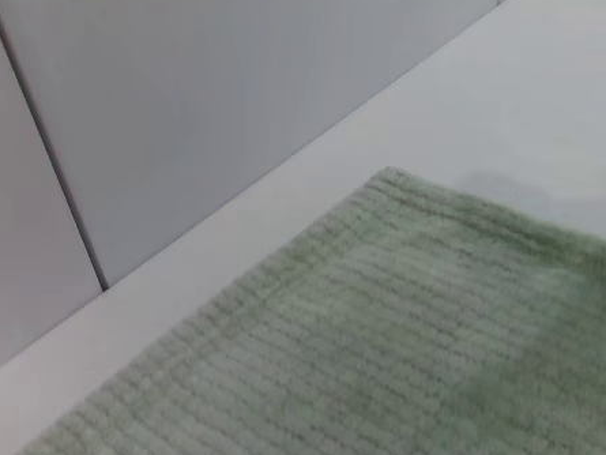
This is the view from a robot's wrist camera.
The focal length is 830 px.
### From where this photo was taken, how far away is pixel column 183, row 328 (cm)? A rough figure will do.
41 cm

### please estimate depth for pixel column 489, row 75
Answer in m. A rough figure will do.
0.59 m

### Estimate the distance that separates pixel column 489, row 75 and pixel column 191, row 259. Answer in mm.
251 mm

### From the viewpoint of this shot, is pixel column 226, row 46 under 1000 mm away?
Yes

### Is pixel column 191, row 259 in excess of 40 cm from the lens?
Yes

